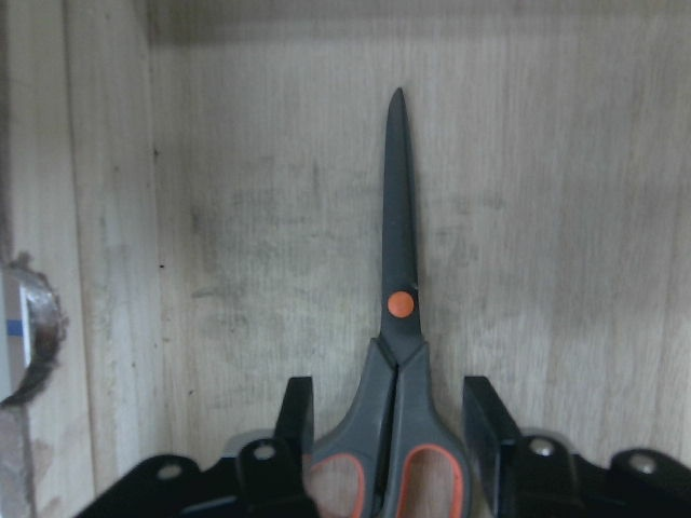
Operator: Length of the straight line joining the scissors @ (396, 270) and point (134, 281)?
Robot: 0.099 metres
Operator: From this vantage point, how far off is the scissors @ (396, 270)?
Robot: 0.191 metres
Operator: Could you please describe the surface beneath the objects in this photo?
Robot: It is a light-coloured wooden surface with visible grain and some dark smudges.
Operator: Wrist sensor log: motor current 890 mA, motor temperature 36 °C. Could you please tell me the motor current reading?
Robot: 890 mA
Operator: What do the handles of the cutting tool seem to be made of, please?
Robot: Grey and orange plastic
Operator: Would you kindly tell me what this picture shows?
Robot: A pair of dark grey scissors with orange accents lies on a pale wooden surface, with its handles between two black gripper fingers.
